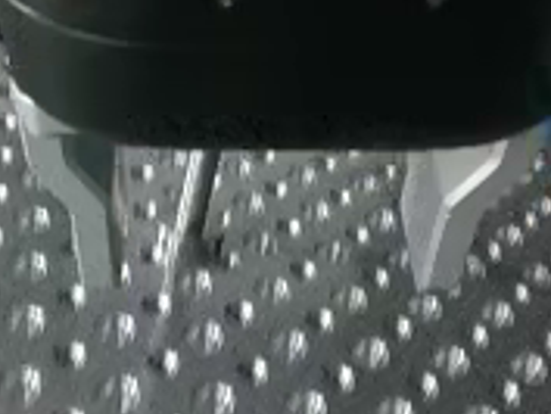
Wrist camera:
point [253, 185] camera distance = 277 millimeters
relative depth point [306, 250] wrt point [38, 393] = 69 millimeters
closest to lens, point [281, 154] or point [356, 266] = point [356, 266]
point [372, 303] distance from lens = 239 millimeters
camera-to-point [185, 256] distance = 237 millimeters
